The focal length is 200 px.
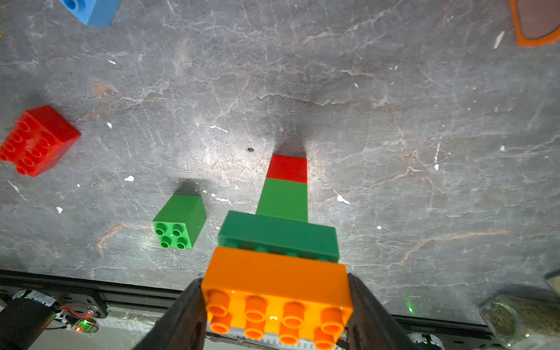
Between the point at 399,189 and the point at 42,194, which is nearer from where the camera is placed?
the point at 399,189

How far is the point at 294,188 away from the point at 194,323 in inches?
3.69

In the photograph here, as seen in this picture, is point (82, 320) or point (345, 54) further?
point (82, 320)

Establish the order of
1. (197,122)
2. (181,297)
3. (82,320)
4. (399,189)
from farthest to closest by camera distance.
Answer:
(82,320)
(399,189)
(197,122)
(181,297)

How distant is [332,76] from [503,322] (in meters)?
0.35

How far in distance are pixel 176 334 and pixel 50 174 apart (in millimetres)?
262

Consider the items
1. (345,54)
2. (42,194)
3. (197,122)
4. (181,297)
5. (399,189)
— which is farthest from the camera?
(42,194)

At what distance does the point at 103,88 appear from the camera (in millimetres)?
163

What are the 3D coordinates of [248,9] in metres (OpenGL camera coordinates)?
(-0.021, 0.103, -0.133)

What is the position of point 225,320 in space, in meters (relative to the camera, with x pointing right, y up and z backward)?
(-0.024, -0.060, -0.089)

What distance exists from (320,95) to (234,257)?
0.12 meters

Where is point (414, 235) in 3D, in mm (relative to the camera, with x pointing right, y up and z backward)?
(147, -62, -222)

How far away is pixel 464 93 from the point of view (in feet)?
0.50

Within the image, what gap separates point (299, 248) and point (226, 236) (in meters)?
0.04

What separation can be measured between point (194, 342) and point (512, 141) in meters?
0.26

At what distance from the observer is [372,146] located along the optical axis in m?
0.17

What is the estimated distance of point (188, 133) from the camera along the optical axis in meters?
0.18

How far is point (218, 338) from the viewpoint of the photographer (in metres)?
0.36

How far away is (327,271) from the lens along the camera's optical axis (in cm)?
9.3

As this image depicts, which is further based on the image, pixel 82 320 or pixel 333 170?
pixel 82 320

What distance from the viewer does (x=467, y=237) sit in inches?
8.66

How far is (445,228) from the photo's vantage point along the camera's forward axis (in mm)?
216

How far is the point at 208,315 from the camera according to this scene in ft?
0.29
